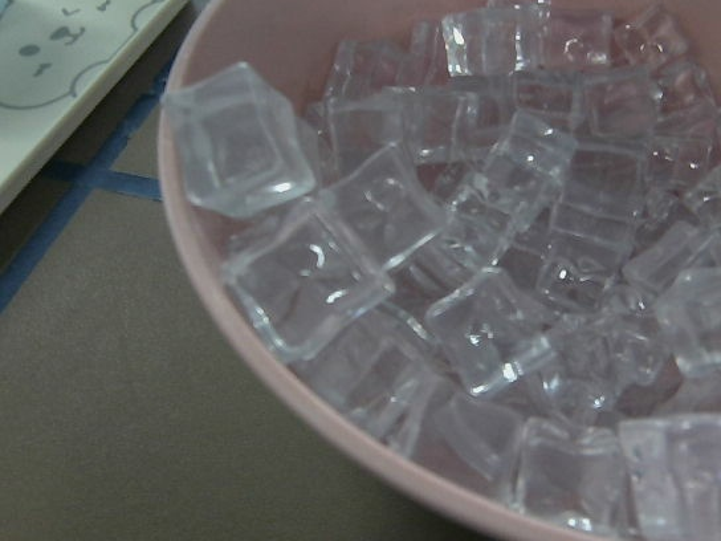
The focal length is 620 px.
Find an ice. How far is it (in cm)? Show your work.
Pixel: (228, 179)
Endpoints: (180, 165), (297, 119)
Size in the image = sqrt((297 - 180)^2 + (165 - 119)^2) = 126 px
Physical size: about 3.0 cm
Distance from the camera = focal length * physical size / size in the image = 620 * 3.0 / 126 = 14.8 cm
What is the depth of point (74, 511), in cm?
17.1
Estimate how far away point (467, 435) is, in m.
0.11
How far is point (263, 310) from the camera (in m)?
0.12
